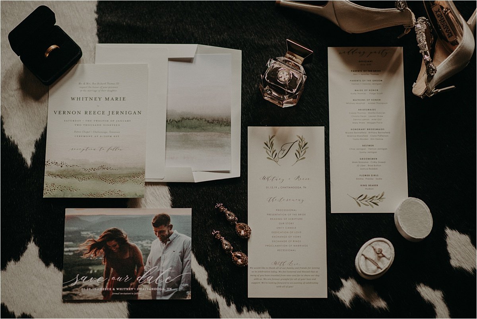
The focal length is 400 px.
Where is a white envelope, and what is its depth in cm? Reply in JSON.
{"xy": [236, 106], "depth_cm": 53.4}
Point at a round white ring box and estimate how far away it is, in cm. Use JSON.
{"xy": [413, 219], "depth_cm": 51.5}
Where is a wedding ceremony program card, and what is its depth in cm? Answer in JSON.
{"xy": [286, 212], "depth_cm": 52.7}
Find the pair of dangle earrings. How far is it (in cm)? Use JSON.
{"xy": [240, 231], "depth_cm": 51.7}
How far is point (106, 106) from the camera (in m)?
0.531
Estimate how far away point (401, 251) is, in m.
0.523
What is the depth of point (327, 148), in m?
0.533
